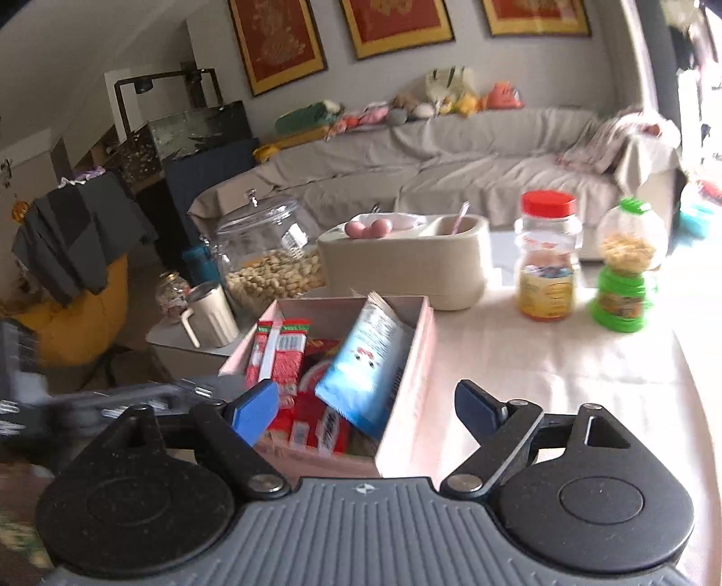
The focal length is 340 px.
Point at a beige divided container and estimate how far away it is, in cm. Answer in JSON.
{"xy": [437, 265], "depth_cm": 39.8}
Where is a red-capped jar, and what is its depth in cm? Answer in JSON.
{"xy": [547, 228], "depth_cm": 32.8}
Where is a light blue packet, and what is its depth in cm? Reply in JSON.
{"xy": [359, 385], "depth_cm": 27.2}
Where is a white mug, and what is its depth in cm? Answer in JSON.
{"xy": [214, 328], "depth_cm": 69.8}
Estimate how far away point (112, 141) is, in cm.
261.0
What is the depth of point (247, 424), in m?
0.111
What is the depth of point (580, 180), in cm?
114.2
